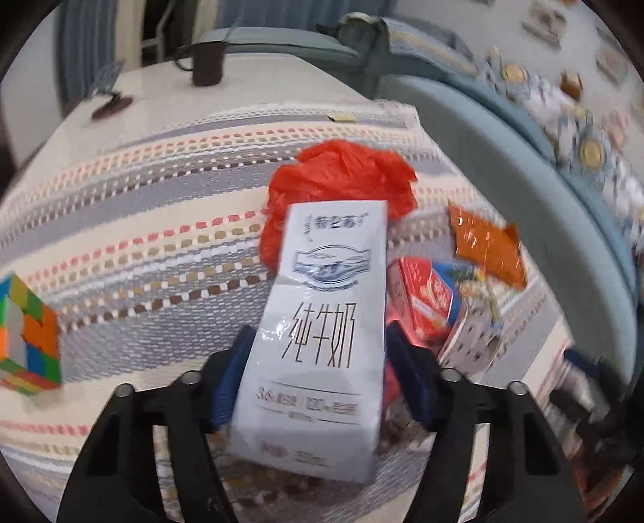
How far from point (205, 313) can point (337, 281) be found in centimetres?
7.9

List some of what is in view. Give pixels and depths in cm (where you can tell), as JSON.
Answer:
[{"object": "orange foil wrapper", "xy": [487, 245], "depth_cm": 21.5}, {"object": "white milk carton", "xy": [322, 330], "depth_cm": 10.1}, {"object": "colour cube", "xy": [28, 338]}, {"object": "crumpled red plastic bag", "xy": [342, 177], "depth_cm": 15.1}, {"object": "striped tablecloth", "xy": [141, 241], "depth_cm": 14.3}]

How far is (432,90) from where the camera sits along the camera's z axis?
0.694 m

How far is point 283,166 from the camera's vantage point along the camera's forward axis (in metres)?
0.147

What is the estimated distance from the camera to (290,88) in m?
0.378

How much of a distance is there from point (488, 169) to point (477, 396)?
0.786 m

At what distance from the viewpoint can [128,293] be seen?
0.400 ft

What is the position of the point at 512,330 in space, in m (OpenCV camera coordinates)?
(0.177, 0.059, 0.176)

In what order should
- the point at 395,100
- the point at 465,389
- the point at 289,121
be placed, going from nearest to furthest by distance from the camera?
the point at 465,389 < the point at 289,121 < the point at 395,100

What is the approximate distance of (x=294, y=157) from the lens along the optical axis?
0.753ft

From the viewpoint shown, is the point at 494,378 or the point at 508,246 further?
the point at 508,246

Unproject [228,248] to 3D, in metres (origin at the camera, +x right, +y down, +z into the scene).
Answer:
(-0.063, -0.012, 0.158)

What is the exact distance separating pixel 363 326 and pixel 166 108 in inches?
16.13

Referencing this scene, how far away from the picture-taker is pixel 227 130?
0.778ft

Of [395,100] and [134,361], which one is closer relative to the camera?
[134,361]

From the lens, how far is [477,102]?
778 mm

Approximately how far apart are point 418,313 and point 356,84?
49.15 inches

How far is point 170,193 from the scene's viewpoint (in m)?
0.172
